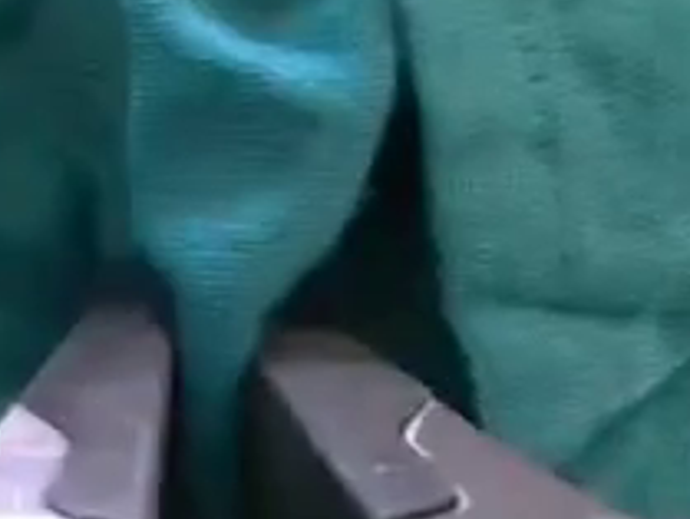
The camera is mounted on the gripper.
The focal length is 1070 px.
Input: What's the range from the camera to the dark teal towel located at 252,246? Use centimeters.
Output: 8.5
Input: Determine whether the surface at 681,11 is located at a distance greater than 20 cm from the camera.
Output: Nope
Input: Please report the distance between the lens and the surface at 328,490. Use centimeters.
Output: 7.0
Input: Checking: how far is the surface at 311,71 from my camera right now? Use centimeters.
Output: 8.4
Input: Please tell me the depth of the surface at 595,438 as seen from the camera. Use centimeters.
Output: 9.2
